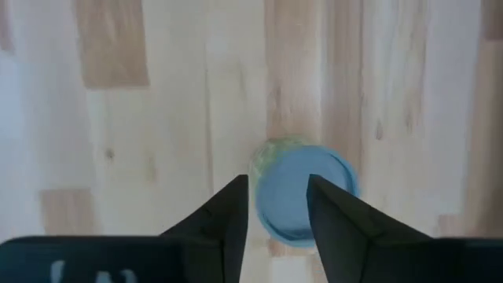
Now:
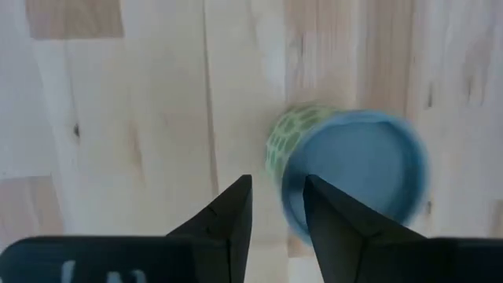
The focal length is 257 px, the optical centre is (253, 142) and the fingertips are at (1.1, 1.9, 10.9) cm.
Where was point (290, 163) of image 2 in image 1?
[266, 182]
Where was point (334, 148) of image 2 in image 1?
[294, 172]
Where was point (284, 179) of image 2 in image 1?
[261, 194]
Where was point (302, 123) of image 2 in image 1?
[276, 151]
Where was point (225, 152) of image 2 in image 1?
[219, 172]
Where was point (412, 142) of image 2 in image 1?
[349, 171]
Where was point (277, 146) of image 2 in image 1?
[257, 168]
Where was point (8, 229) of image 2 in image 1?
[49, 229]
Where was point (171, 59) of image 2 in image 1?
[182, 103]
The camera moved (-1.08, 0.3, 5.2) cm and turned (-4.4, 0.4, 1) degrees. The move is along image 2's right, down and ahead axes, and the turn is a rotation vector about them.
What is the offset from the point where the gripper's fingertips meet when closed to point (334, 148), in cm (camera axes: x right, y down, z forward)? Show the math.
Match in image 1: (294, 172)
Lens distortion: small
Corrected for the turn = (294, 172) rotated by (4.4, -0.4, -1) degrees = (292, 151)
Parallax in x = 292 − 334 = -42 px
Pixels from centre = 292 − 253 = 39 px
Depth = (focal length × move right − pixels from centre × move ahead) ÷ parallax = (257 × (-1.08) − 39 × 5.2) ÷ (-42) = (-277.56 − 202.8) ÷ (-42) = -480.36 ÷ (-42) = 11.4 cm
Right of the camera = (x − centre x) × depth ÷ focal length = (334 − 253) × 11.4 ÷ 257 = 3.6 cm
Down from the camera = (y − centre y) × depth ÷ focal length = (148 − 142) × 11.4 ÷ 257 = 0.3 cm
From the fingertips = (right, down, depth) − fingertips = (3.6, 0.3, 11.4) − (1.1, 1.9, 10.9) = (2.5, -1.6, 0.5) cm
Would the fingertips close on that exact spot? maybe
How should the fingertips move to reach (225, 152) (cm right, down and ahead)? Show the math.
Match in image 1: (219, 172)
Lens distortion: small
Corrected for the turn = (219, 172) rotated by (4.4, -0.4, -1) degrees = (218, 153)
Parallax in x = 218 − 225 = -7 px, too small to triangulate
Estimated depth ≈ 16.3 cm
Right of the camera = (x − centre x) × depth ÷ focal length = (225 − 253) × 16.3 ÷ 257 = -1.8 cm
Down from the camera = (y − centre y) × depth ÷ focal length = (152 − 142) × 16.3 ÷ 257 = 0.6 cm
From the fingertips = (right, down, depth) − fingertips = (-1.8, 0.6, 16.3) − (1.1, 1.9, 10.9) = (-2.9, -1.3, 5.4) cm
Would the fingertips close on that exact spot? no
